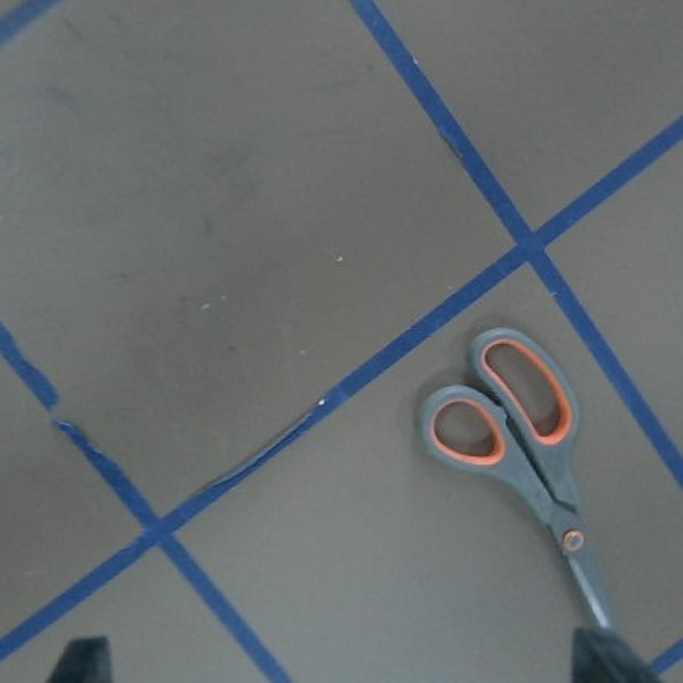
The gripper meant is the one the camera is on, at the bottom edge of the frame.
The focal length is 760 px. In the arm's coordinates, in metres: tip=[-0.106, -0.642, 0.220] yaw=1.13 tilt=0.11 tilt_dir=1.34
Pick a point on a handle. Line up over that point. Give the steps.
Handle: at (550, 449)
Going straight down, the gripper lands at: (260, 455)
Gap right in the picture ≈ 0.151 m
Gap up in the picture ≈ -0.001 m
Picture right, in the arm's axes = (cos(yaw), sin(yaw)) = (cos(1.13), sin(1.13)) = (0.427, 0.904)
Picture up, in the arm's axes = (-sin(yaw), cos(yaw)) = (-0.904, 0.427)
Move = gap right * picture right + gap up * picture up = 0.151 * (0.427, 0.904) + (-0.001) * (-0.904, 0.427) = (0.065, 0.136) m
Goal = tip + move = (-0.106, -0.642) + (0.065, 0.136) = (-0.041, -0.506) m
Distance to move = sqrt(0.065^2 + 0.136^2) = 0.151 m
Already lined up (within 0.02 m)? 0.151 >= 0.02, so no
